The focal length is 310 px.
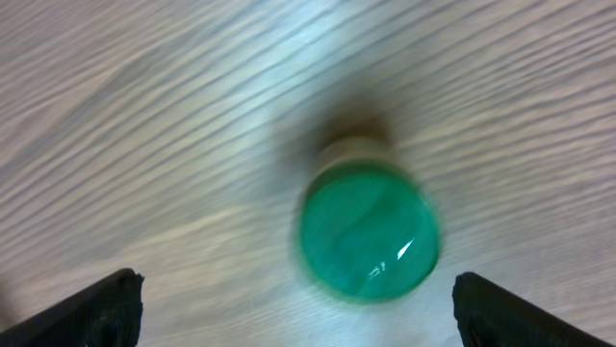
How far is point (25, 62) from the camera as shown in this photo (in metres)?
0.22

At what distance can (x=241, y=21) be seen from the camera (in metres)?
0.20

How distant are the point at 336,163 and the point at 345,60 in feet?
0.27

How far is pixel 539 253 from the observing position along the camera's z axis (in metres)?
0.22

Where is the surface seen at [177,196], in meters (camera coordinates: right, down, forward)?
(-0.098, 0.018, 0.239)

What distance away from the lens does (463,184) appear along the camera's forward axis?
0.706 feet

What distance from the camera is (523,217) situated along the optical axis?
8.57 inches

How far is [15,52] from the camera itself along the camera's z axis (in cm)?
21.8

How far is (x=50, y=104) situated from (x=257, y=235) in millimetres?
180

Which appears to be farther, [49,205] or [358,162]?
[49,205]

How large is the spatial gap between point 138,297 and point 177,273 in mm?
181

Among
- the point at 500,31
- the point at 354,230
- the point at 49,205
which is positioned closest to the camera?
the point at 354,230

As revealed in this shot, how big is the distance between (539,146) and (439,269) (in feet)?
0.36

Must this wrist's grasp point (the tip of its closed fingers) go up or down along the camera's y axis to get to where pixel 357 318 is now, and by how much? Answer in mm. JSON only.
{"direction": "down", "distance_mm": 86}

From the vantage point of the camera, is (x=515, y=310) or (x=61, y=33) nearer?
(x=515, y=310)

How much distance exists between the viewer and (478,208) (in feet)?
0.72

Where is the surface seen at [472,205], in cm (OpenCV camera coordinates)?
(11.8, 2.4, 21.9)

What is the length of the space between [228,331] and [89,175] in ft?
0.57

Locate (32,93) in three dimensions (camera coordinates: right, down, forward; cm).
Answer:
(-19.9, -5.7, 22.5)

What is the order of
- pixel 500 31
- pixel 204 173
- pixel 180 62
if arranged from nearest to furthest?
pixel 500 31, pixel 180 62, pixel 204 173

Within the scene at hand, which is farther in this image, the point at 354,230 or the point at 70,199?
the point at 70,199

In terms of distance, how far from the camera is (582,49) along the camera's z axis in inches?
7.28

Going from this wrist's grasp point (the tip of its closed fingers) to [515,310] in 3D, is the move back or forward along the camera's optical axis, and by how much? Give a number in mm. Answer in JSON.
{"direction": "back", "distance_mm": 26}

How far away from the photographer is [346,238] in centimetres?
14.5

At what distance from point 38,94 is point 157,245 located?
0.459 feet

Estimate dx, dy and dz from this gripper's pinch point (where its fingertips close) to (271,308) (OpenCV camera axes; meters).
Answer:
(-0.028, 0.080, 0.167)

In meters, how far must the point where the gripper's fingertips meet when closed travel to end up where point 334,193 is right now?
0.05
